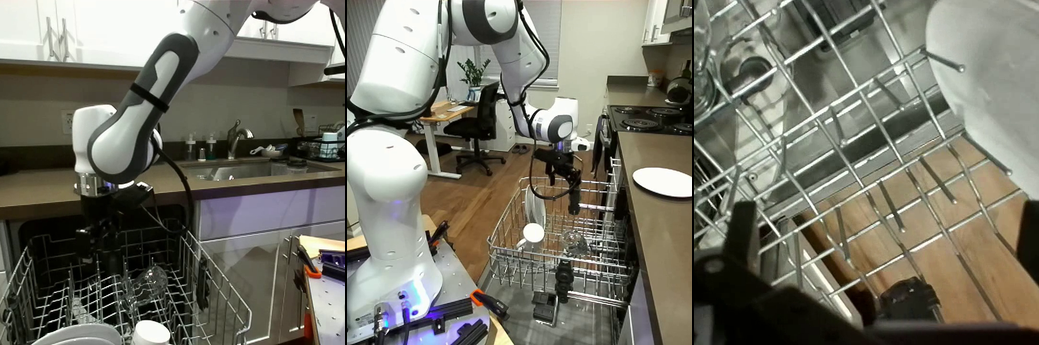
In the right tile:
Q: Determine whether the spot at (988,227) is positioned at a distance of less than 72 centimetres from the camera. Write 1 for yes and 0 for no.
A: 1
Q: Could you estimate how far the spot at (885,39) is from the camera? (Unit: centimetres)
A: 40.7 centimetres, roughly.
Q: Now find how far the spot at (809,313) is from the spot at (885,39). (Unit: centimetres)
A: 34.7 centimetres
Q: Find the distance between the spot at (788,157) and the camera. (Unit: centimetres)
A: 43.4 centimetres, roughly.
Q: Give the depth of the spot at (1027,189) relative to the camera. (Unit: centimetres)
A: About 39.6 centimetres from the camera.
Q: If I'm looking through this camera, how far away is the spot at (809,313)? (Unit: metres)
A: It's 0.090 metres away.
